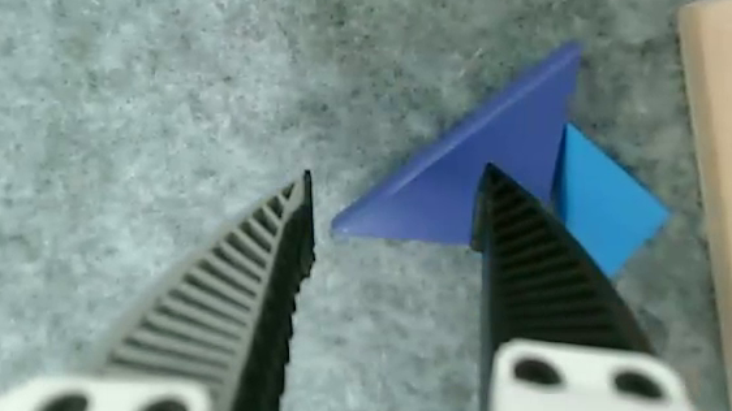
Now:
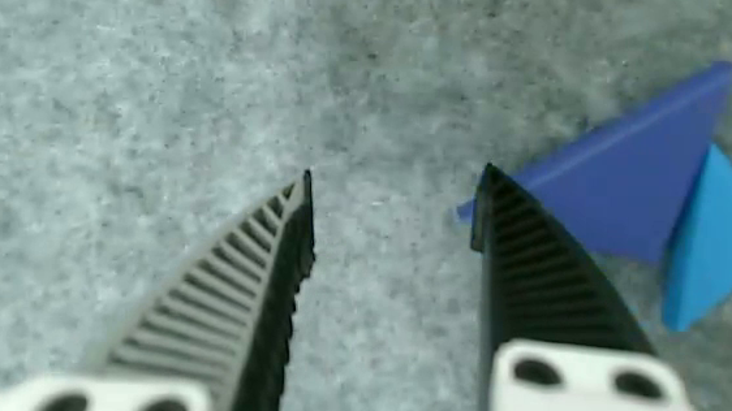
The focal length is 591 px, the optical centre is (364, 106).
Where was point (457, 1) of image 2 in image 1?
[302, 13]
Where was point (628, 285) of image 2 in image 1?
hidden
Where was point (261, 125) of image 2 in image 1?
[123, 160]
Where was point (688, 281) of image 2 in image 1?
hidden
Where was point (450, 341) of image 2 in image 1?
[349, 350]
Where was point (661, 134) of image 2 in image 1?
[516, 121]
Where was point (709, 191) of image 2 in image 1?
[575, 172]
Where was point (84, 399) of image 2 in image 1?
on the gripper
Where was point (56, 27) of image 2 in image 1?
out of view
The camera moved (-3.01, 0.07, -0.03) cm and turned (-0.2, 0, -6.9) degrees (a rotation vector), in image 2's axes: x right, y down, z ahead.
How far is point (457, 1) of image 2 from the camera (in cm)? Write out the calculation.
Same point in image 1: (302, 13)
Lens distortion: small
With the camera's turn undone = (302, 13) rotated by (0.2, 0, 6.9) degrees = (314, 4)
Shift in x = 314 − 457 = -143 px
Pixels from centre = 314 − 364 = -50 px
Depth = (focal length × move right − pixels from centre × move ahead) ÷ shift = (591 × (-3.01) − (-50) × (-0.03)) ÷ (-143) = (-1778.91 − 1.5) ÷ (-143) = -1780.41 ÷ (-143) = 12.5 cm
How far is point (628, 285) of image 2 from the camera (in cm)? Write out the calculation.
Same point in image 1: hidden, so can't triangulate
Depth by eye ≈ 13.9 cm
